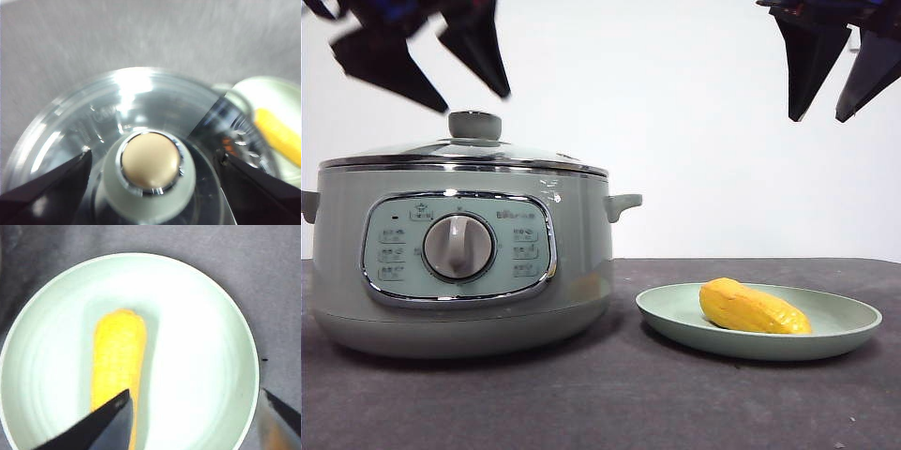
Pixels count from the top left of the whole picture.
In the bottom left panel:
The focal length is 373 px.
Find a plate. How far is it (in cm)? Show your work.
Position in the image: (207, 335)
Edge pixels: (22, 310), (241, 443)
Apparent span = √((241 − 22)² + (443 − 310)²) = 256 px
Physical span ≈ 20.4 cm
Depth = focal length × physical span / apparent span = 373 × 20.4 / 256 = 29.7 cm
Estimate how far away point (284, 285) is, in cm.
34.7
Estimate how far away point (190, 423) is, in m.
0.309
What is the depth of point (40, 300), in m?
0.306
